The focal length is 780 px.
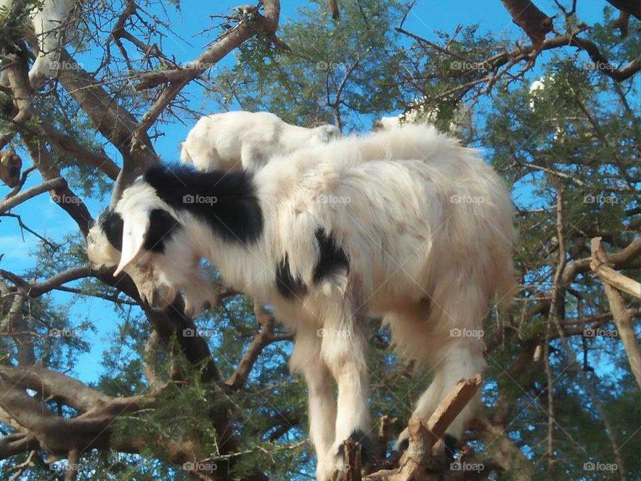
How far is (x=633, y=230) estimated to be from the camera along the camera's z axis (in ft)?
19.5

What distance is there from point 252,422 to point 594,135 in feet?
11.3

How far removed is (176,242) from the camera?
14.7ft

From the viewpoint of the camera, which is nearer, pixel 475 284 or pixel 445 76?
pixel 475 284

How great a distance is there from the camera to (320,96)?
24.6 ft

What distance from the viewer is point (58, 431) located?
5.76 meters

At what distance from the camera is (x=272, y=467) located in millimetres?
5059

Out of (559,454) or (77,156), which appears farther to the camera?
(77,156)

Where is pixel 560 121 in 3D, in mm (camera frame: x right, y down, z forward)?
(1890, -933, 6180)

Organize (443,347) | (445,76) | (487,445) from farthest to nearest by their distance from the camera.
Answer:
(445,76) > (487,445) > (443,347)

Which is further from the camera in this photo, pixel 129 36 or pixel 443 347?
pixel 129 36

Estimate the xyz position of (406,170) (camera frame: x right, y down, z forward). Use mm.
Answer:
(509, -411, 4617)

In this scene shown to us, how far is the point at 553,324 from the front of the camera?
5520mm

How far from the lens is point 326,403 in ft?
14.7

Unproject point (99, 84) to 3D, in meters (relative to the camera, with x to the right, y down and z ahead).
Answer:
(-1.32, -0.93, 4.70)

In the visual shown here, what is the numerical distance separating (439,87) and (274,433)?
3057 millimetres

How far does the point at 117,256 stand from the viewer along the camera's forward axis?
472cm

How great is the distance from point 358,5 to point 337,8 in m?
0.42

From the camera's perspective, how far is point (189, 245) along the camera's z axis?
4539 millimetres

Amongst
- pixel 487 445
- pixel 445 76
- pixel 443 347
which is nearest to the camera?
pixel 443 347

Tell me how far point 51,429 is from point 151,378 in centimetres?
83

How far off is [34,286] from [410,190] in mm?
3159

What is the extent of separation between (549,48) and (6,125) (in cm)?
401
